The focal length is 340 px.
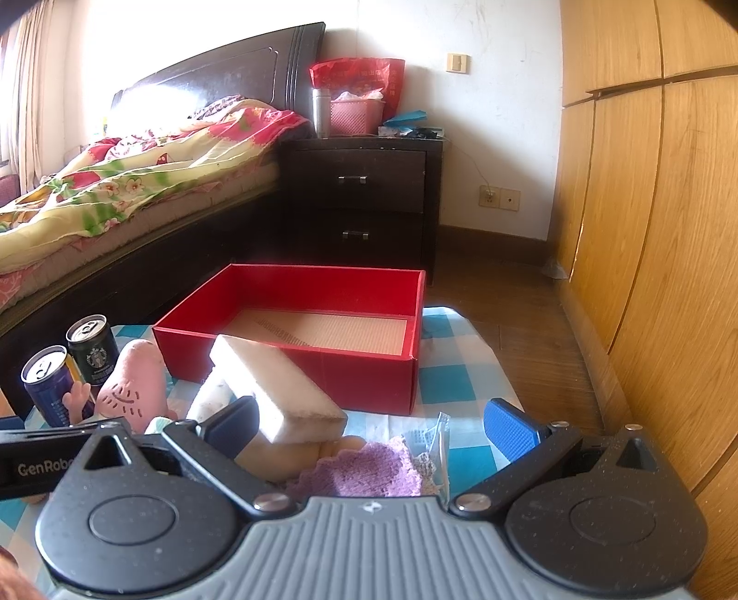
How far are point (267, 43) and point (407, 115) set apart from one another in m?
0.735

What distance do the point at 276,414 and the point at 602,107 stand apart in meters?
1.007

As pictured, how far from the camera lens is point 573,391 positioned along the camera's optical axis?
0.707 meters

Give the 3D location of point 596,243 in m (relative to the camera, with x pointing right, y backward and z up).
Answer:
(0.585, -0.741, 0.203)

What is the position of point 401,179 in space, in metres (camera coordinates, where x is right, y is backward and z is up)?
(0.091, -0.987, 0.430)

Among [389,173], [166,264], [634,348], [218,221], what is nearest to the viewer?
[634,348]

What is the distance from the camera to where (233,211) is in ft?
2.961

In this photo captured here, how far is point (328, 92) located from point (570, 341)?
1.126 m

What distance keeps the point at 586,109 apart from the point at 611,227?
0.442 metres

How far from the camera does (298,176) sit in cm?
107.9

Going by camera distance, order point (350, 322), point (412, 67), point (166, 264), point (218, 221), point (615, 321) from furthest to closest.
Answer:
1. point (412, 67)
2. point (218, 221)
3. point (166, 264)
4. point (615, 321)
5. point (350, 322)

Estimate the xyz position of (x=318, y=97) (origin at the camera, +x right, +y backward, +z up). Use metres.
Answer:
(-0.182, -0.997, 0.771)

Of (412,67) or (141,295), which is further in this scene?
(412,67)

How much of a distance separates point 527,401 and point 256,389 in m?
0.657

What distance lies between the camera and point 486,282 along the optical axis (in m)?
1.193

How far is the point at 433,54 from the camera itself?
41.66 inches

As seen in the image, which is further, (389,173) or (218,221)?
(389,173)

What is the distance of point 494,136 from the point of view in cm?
116.9

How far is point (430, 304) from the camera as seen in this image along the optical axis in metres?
1.050

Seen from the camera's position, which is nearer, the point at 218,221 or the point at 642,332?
the point at 642,332

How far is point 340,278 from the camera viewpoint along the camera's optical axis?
45.5cm

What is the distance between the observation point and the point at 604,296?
677mm

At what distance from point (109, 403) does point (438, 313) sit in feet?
1.349
